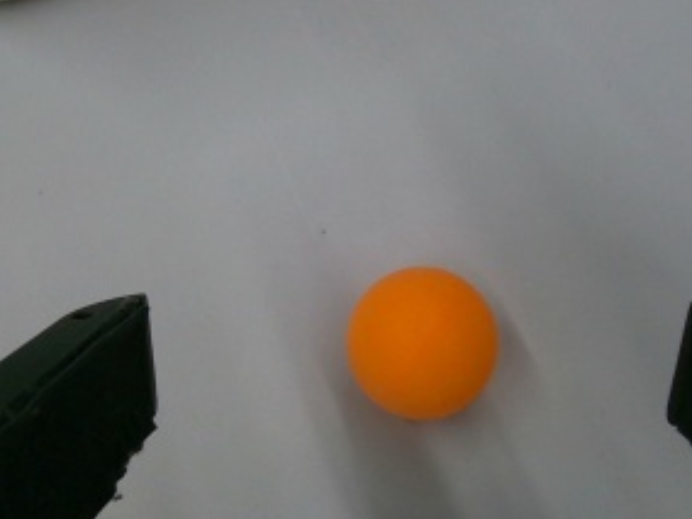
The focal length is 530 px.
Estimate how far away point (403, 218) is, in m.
0.178
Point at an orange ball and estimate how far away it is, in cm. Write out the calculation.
Pixel: (425, 330)
Opposite edges: (422, 269), (422, 417)
Size in the image = 417 - 269 = 148 px
Real size ~ 3.7 cm
Distance = focal length * real size / size in the image = 530 * 3.7 / 148 = 13.2 cm
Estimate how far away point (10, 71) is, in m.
0.210
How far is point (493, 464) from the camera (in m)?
0.150
